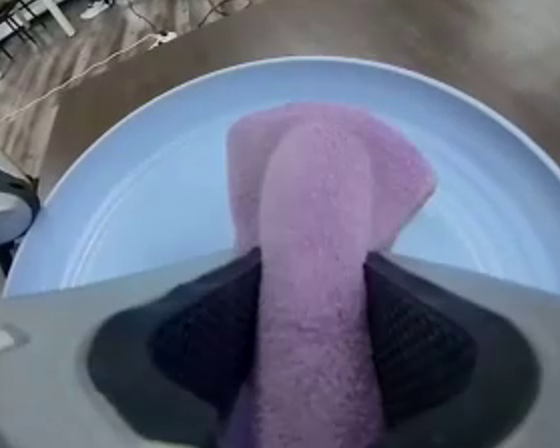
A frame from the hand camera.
what's the gap in depth from the spot at (382,135) to the spot at (145,9)
(in centimeters)

171.8

Calculate the distance from the spot at (145,9) to the spot at (119,83). (in centimeters)

232.5

Based on this photo, what's the distance between the spot at (506,37) and the spot at (141,248), in centimeters?

26.4

Calculate the distance from the spot at (79,169) to the spot at (382,135). (in centimeters)

15.8

Find the depth of the spot at (506,37). (in centimeters)

14.6

